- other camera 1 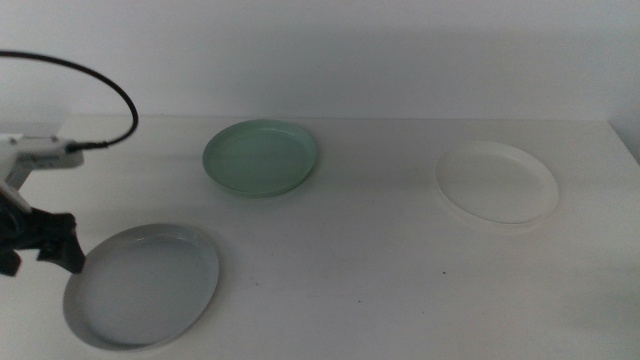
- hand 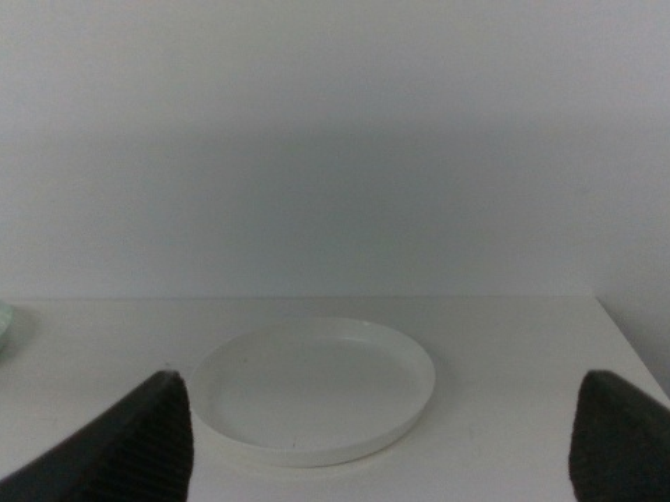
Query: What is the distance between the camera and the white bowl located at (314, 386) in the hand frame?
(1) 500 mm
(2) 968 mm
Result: (1)
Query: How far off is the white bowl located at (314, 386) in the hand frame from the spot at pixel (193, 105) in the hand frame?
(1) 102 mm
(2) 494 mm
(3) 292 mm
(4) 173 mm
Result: (3)
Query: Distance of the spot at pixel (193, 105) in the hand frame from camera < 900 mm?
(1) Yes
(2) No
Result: (1)
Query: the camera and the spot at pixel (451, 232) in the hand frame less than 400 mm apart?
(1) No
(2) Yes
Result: (1)
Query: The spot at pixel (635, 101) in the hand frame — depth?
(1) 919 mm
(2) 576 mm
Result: (2)
